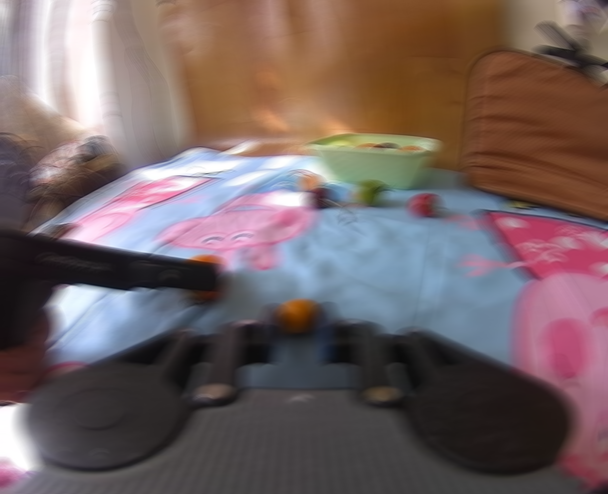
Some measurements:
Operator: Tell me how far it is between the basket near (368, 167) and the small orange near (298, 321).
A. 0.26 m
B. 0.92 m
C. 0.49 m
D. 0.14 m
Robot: A
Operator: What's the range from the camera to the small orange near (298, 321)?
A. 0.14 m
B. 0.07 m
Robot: A
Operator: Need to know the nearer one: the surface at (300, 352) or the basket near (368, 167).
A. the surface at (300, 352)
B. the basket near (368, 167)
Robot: A
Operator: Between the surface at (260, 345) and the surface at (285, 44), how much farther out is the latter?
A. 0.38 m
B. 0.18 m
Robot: A
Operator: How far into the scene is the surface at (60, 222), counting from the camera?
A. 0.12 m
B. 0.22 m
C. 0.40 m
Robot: C
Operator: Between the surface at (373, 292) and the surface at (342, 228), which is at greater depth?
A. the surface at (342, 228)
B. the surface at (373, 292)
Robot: A
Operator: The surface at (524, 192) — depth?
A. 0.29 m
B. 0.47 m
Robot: A
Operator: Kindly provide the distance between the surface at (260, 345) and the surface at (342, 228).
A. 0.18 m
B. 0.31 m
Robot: A
